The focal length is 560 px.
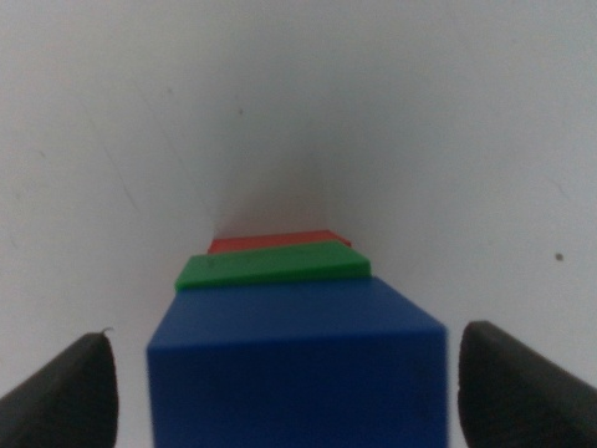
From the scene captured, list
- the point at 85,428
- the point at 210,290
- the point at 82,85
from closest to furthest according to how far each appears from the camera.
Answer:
the point at 85,428
the point at 210,290
the point at 82,85

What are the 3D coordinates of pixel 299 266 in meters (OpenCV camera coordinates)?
(0.000, 0.013, 0.174)

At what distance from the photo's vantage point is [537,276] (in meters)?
0.24

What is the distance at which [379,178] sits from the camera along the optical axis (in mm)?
230

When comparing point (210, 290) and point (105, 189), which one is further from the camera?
point (105, 189)

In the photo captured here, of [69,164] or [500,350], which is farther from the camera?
[69,164]

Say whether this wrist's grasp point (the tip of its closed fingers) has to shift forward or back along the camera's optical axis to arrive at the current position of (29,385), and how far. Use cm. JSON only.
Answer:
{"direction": "back", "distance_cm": 2.8}

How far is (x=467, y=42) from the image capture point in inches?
8.99

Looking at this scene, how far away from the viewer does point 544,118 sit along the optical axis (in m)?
0.23

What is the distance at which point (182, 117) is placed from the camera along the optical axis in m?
0.22

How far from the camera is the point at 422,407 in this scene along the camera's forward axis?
0.12 meters

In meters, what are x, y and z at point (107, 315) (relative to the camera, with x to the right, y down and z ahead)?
(-0.077, 0.037, 0.225)

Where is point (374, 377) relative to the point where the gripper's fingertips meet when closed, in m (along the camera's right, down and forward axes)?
(0.018, 0.001, 0.002)

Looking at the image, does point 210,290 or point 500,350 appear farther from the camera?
point 210,290

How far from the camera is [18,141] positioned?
21.5 centimetres

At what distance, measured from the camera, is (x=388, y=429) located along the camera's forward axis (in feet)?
0.40

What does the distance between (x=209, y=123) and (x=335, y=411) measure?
137 millimetres

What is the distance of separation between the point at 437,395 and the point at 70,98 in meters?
0.17

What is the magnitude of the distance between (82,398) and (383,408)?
0.06 metres

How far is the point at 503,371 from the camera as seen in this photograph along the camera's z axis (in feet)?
0.33

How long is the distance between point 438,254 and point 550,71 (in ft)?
0.28

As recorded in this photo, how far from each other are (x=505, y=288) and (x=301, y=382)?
0.488ft

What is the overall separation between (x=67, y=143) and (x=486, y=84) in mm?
168

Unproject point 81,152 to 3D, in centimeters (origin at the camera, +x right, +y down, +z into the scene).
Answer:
(-8.5, -2.8, 21.8)

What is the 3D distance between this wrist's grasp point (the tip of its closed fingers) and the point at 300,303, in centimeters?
2.8

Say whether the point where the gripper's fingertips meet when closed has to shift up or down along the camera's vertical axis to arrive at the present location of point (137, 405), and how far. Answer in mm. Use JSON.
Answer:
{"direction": "down", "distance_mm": 44}

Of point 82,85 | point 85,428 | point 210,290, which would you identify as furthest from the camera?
point 82,85
